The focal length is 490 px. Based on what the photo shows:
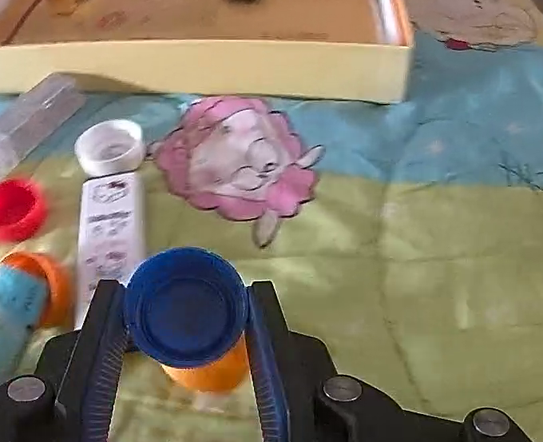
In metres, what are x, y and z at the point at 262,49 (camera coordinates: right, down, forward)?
(-0.003, -0.081, 0.223)

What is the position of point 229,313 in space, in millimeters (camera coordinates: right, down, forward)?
(-10, 23, 121)

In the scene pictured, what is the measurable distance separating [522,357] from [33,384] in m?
0.16

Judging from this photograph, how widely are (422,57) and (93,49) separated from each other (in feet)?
0.61

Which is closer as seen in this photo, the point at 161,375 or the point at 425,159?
the point at 161,375

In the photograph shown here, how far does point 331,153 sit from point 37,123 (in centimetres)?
14.6

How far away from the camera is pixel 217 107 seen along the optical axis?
239mm

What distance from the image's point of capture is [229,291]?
0.397 ft

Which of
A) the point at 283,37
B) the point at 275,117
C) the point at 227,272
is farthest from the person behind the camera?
the point at 283,37

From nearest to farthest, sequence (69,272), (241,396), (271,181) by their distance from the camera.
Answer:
(241,396)
(69,272)
(271,181)

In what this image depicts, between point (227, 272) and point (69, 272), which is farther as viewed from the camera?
point (69, 272)

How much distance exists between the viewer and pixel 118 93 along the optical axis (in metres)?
0.25

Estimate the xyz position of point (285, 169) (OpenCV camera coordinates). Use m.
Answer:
(0.006, -0.022, 0.215)

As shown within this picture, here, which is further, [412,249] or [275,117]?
[275,117]

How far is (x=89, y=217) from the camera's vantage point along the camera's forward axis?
187 millimetres

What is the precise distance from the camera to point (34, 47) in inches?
9.06

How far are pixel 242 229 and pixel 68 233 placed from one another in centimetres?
7.3

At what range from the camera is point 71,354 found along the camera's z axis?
0.294 ft

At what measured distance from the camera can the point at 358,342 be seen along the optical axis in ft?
0.54

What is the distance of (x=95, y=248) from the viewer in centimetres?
17.8

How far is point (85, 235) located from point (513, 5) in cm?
33.3

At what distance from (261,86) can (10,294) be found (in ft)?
0.51

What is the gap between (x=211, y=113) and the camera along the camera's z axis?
0.778 feet
